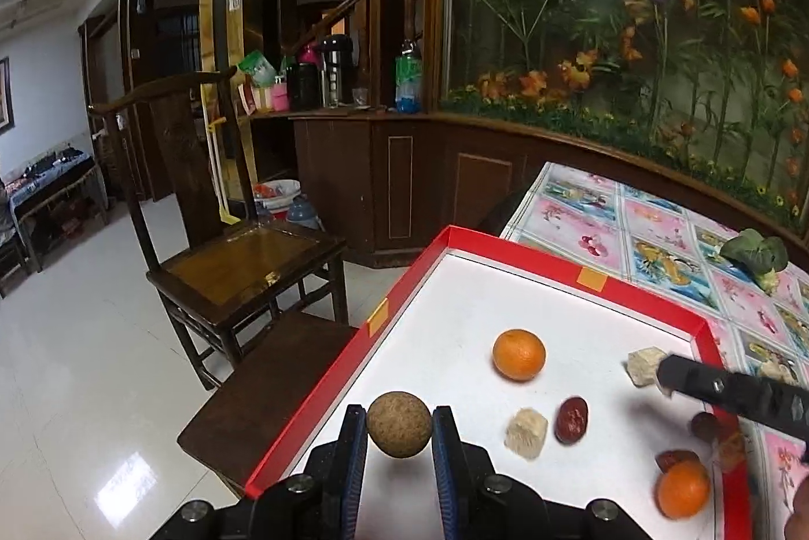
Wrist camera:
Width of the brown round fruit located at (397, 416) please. 22 millimeters
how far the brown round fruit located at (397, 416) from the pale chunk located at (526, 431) 81 millimeters
